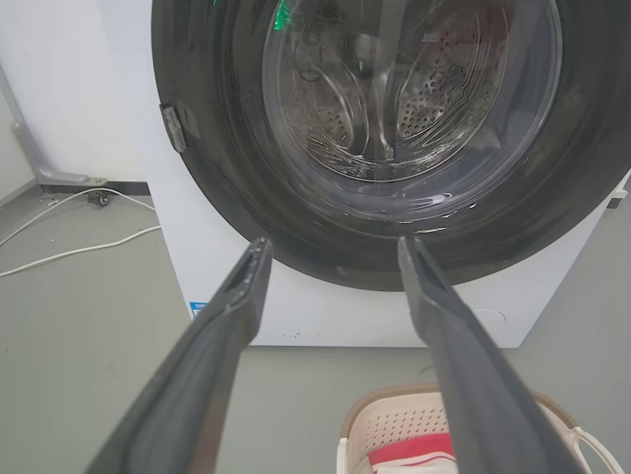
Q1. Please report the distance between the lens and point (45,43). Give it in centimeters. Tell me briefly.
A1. Close to 82 cm.

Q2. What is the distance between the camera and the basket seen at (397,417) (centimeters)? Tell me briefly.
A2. 45 cm.

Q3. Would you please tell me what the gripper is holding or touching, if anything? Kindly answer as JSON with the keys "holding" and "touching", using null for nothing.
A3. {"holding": null, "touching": null}

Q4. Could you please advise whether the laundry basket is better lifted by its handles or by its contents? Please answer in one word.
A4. Handles

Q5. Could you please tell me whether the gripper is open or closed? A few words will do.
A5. It is open.

